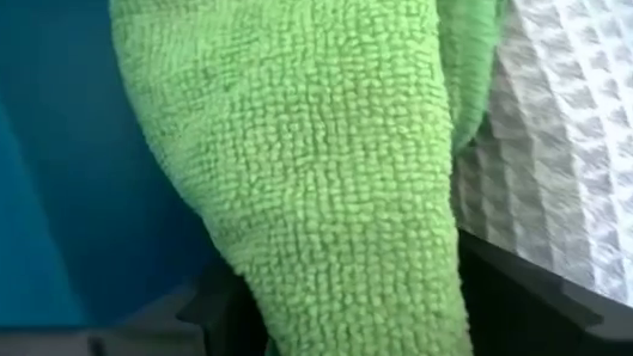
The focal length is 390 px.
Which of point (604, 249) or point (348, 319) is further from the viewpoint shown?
point (604, 249)

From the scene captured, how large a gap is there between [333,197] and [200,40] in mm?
41

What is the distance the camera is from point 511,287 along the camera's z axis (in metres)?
0.07

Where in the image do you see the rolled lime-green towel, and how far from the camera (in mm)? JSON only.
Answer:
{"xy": [329, 172], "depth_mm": 71}

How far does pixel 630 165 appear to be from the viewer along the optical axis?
3.98 inches

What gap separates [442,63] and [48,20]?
9.6 cm

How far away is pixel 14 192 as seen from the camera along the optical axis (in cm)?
9.6

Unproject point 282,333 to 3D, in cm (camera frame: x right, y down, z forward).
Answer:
(-0.6, 2.9, 7.3)

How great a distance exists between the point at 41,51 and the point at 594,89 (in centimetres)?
13.9

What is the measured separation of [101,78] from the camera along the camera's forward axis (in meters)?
0.10

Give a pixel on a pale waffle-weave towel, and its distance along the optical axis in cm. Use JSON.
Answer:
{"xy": [582, 124], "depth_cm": 9.7}

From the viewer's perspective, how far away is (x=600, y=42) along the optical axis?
3.91 inches

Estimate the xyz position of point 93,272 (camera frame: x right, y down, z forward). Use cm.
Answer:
(-5.8, 2.5, 10.1)

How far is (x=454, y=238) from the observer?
0.245 ft

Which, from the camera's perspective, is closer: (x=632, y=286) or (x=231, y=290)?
(x=231, y=290)

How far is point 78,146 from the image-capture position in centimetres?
9.9

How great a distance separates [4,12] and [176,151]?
61mm

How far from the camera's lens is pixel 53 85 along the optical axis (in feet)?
0.32

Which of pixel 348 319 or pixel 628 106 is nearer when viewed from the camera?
pixel 348 319
